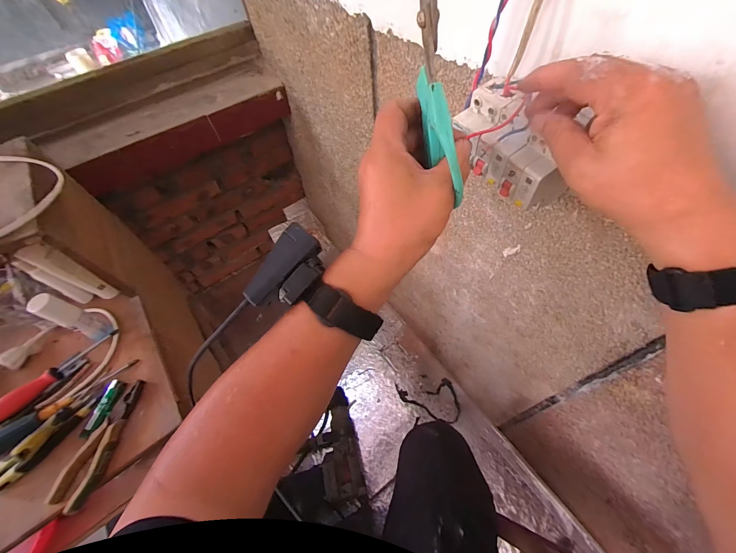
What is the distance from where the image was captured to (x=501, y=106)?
291mm

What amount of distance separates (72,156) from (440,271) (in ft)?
2.618

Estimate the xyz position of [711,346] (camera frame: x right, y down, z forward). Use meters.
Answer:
(0.203, 0.041, 0.187)

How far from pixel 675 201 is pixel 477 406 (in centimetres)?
82.9

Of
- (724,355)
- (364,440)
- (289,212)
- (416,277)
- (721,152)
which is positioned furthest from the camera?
(289,212)

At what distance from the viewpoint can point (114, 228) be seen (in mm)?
719

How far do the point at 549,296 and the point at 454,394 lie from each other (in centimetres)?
59.5

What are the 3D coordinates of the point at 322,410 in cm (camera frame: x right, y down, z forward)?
(-3.9, 11.6, 27.4)

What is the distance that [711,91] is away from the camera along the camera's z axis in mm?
209

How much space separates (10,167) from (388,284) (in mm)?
698

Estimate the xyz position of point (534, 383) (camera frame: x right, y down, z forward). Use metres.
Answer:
(0.313, 0.201, 0.595)

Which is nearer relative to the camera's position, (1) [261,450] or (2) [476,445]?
(1) [261,450]

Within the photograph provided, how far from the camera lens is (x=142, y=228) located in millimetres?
899

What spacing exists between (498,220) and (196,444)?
424 millimetres

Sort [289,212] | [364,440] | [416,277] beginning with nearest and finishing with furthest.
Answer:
1. [416,277]
2. [364,440]
3. [289,212]

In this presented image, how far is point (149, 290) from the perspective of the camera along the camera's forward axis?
68.3 centimetres

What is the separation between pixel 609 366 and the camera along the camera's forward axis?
0.421m

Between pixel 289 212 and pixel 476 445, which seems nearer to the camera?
pixel 476 445

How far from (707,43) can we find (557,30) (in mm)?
102

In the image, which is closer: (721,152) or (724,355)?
(724,355)

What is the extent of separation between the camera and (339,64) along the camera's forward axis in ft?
1.802

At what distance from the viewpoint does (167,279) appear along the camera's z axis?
38.26 inches

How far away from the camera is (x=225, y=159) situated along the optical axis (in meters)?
0.935
